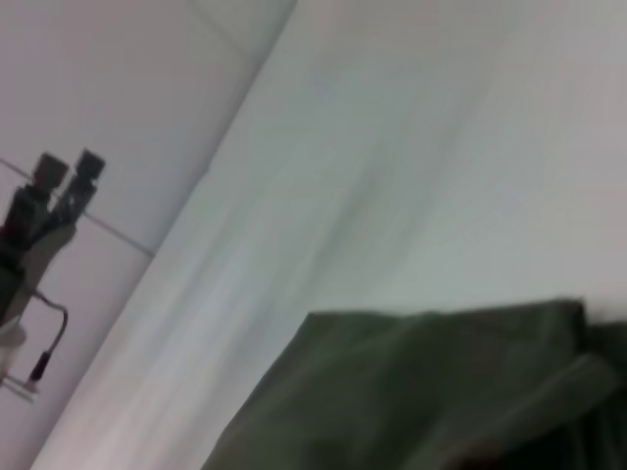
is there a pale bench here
Yes.
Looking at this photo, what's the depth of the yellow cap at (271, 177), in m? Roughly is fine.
I can't spot any yellow cap.
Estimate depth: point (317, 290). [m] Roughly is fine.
About 0.48 m.
